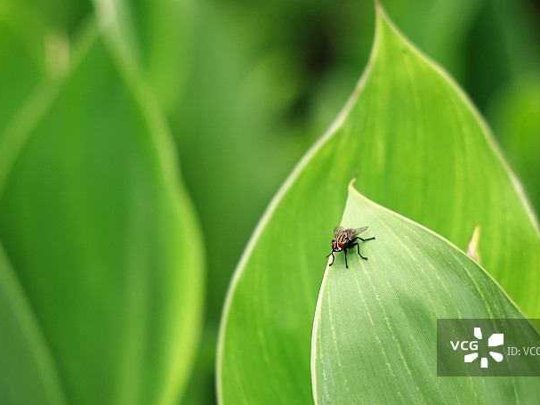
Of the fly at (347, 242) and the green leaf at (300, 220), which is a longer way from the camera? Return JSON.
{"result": "green leaf"}
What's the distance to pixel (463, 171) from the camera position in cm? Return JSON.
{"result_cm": 20.1}
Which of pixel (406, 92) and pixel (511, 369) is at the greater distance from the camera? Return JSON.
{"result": "pixel (406, 92)"}
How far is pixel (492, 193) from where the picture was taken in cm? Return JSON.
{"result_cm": 19.9}
